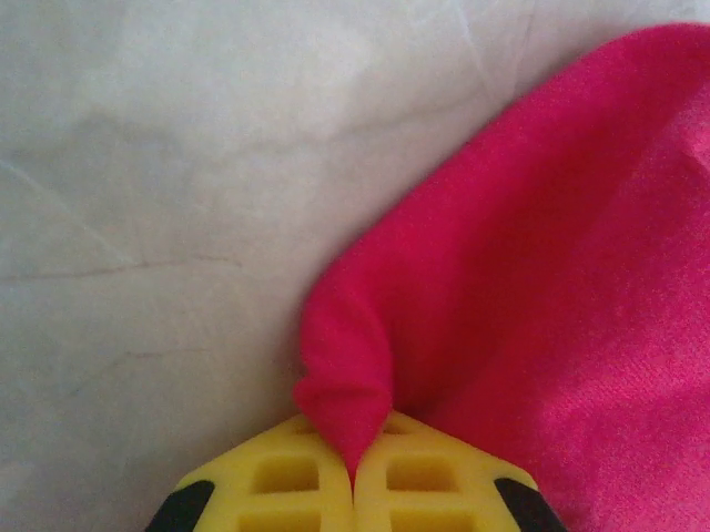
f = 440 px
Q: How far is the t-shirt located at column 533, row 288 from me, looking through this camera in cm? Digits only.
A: 10.0
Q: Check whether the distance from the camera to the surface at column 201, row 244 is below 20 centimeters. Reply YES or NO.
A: YES
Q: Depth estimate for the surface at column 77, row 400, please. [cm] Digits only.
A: 6.7
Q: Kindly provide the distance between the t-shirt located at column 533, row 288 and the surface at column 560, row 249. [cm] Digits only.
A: 1.1
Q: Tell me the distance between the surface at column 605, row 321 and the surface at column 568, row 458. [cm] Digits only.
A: 3.3
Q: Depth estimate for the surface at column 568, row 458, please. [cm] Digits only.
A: 10.0
